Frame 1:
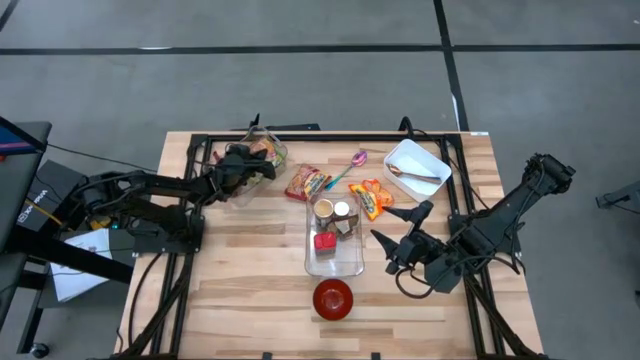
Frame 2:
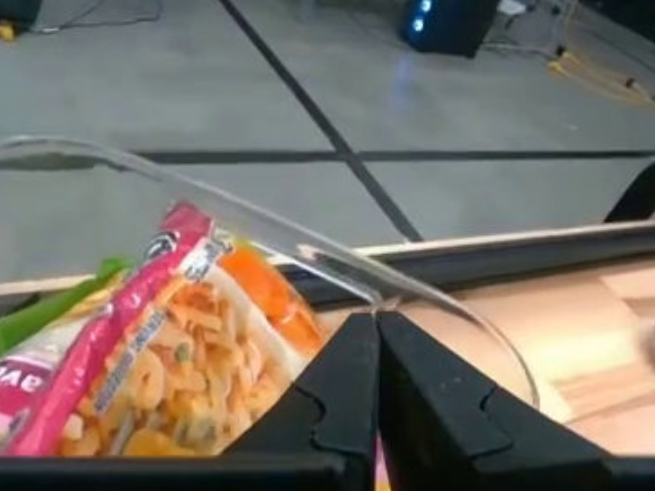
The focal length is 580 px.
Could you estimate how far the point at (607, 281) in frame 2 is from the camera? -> Roughly 1.4 ft.
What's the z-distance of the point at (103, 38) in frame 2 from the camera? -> Roughly 8.1 ft.
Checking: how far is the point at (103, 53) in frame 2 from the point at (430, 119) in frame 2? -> Roughly 4.8 ft.
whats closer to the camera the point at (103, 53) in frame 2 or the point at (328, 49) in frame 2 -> The point at (103, 53) in frame 2.
